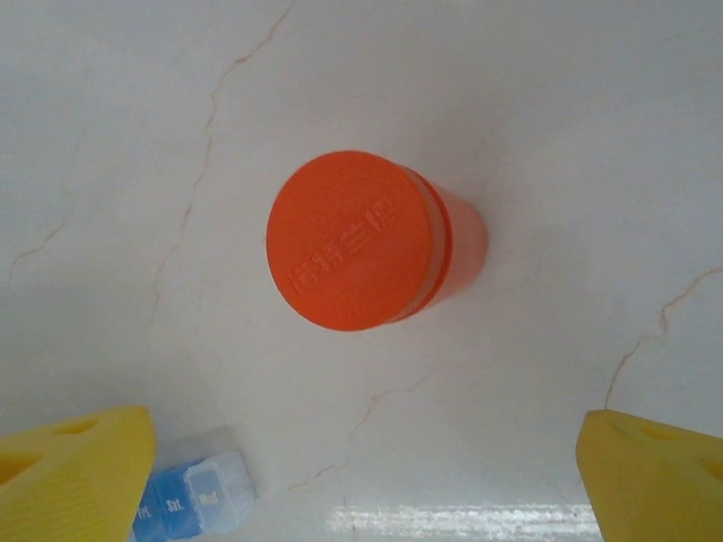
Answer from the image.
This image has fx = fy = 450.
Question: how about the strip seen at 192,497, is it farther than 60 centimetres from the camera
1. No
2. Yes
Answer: 1

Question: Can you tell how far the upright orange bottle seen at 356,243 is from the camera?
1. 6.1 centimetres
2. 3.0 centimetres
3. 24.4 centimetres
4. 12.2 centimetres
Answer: 4

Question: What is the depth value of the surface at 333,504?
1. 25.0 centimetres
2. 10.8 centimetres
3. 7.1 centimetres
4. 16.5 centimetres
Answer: 1

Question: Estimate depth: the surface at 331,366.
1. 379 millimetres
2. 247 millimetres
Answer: 2

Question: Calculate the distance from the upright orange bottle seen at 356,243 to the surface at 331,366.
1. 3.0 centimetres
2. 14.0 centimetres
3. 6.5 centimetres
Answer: 2

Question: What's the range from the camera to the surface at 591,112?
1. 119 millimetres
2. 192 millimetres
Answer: 2

